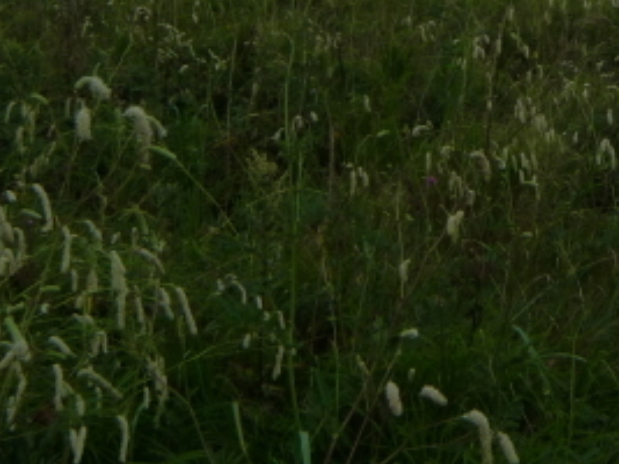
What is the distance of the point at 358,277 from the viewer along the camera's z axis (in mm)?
3686

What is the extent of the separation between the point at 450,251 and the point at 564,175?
1.18m

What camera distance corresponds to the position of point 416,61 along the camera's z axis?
6827 mm

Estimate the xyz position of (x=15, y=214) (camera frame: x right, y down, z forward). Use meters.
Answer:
(-0.91, -0.06, 4.08)

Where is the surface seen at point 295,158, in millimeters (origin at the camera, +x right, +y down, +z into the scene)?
(-46, -259, 4467)

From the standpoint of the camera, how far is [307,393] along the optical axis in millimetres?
3058

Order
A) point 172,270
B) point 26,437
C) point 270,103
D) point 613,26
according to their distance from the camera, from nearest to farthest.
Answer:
point 26,437 → point 172,270 → point 270,103 → point 613,26

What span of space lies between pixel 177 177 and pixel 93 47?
4.17 feet

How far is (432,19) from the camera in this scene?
27.1ft

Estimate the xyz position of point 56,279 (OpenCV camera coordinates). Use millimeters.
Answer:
(-672, 127, 3481)

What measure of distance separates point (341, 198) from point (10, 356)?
2.23 meters

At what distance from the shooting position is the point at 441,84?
6.45 metres

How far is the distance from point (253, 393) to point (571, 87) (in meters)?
2.78

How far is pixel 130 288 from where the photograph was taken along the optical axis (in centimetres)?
284

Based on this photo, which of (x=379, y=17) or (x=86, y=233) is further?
(x=379, y=17)

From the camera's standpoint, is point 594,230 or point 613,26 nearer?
point 594,230

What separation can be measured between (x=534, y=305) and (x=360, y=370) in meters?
0.99

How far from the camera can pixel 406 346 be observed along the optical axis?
317cm

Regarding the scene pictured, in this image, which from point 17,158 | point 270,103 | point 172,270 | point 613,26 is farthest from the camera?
point 613,26

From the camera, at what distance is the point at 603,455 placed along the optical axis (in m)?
2.81

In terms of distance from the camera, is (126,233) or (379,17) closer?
(126,233)

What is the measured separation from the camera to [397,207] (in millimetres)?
3786

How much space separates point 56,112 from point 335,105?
1.26 meters
